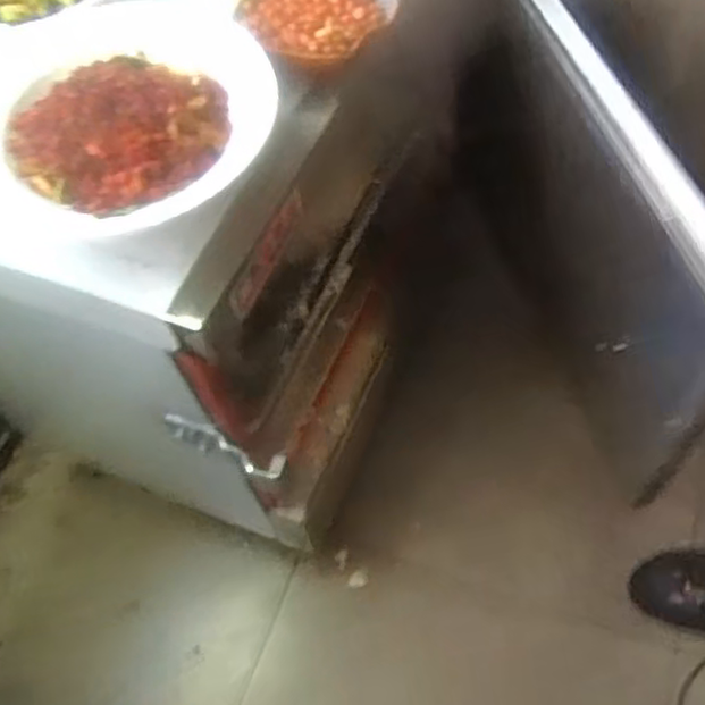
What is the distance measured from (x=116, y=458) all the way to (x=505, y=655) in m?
0.681

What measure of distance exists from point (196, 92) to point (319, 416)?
54.1cm

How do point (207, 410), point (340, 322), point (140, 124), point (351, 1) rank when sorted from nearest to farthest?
point (140, 124) → point (351, 1) → point (207, 410) → point (340, 322)

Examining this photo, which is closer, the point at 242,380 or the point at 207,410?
the point at 207,410

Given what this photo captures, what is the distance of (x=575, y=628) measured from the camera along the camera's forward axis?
1.185 metres

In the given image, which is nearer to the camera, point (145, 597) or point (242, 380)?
point (242, 380)

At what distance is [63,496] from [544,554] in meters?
0.824

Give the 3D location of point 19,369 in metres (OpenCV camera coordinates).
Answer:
(-0.451, 0.026, 1.077)

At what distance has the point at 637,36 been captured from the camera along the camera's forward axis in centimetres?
103.8

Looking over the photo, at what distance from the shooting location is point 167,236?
61.2 cm

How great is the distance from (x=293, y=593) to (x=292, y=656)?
96mm

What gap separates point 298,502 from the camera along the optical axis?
1022mm

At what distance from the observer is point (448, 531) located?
1.266 m

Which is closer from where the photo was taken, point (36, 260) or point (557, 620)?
point (36, 260)

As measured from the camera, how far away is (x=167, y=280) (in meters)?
0.598

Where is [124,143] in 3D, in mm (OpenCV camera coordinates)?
(-165, -151, 575)

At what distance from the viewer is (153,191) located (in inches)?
22.49

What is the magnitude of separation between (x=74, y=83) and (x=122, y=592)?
3.031 ft

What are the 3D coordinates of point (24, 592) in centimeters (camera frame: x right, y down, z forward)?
(-54.1, 40.0, 129.4)

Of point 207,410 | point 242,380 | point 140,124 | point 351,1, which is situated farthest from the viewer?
point 242,380

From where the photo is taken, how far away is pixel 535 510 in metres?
1.279

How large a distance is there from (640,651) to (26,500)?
105.3 centimetres

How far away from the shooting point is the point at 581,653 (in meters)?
1.172
